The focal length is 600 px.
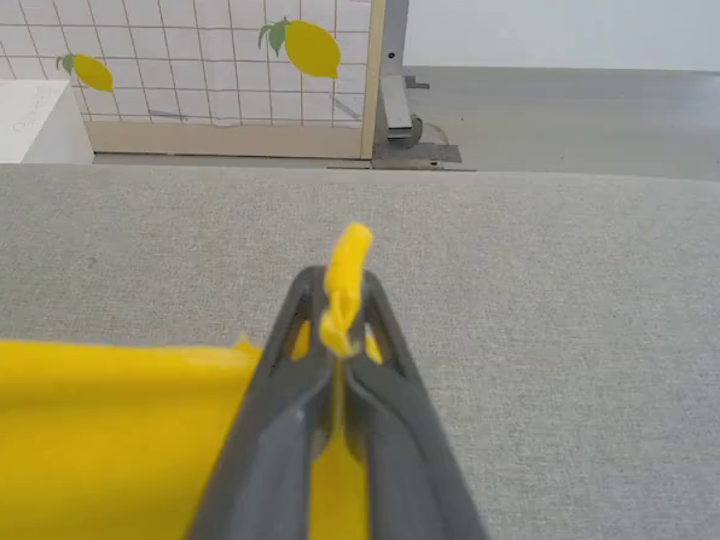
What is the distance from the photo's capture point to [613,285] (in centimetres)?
36.8

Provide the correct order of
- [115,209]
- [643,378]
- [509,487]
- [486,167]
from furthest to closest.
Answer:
[486,167] → [115,209] → [643,378] → [509,487]

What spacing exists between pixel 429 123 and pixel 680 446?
85.0 cm

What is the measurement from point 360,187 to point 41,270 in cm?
21.2

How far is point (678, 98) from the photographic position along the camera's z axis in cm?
115.5

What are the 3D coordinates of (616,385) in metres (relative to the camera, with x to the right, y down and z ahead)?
(0.131, 0.059, 0.320)

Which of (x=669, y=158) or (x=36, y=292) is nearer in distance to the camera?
(x=36, y=292)

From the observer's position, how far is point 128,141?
97.1cm

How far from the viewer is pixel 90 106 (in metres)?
0.915

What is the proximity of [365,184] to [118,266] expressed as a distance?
0.175 metres

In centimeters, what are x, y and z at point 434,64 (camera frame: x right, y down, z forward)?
(13.5, -37.3, 107.3)

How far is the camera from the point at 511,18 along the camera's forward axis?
3.327ft

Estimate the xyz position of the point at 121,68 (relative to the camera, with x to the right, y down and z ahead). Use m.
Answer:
(-0.363, -0.307, 0.866)

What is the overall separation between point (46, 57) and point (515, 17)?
765 mm

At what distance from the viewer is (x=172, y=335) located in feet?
1.028

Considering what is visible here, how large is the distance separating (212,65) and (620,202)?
25.66 inches

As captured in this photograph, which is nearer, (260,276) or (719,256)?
(260,276)

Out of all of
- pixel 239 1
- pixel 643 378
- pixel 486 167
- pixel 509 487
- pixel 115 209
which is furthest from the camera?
pixel 486 167

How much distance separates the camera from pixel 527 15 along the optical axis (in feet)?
3.310

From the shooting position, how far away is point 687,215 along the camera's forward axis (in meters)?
0.426

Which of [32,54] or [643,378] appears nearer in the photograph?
[643,378]

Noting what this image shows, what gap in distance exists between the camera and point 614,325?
34.8 cm

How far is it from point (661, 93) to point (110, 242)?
3.695 ft
